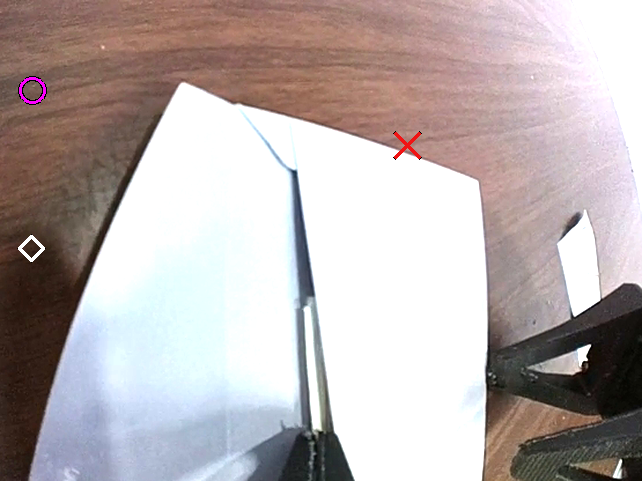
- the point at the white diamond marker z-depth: 66 mm
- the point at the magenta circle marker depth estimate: 68 mm
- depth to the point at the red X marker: 134 mm
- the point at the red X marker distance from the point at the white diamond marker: 119 mm
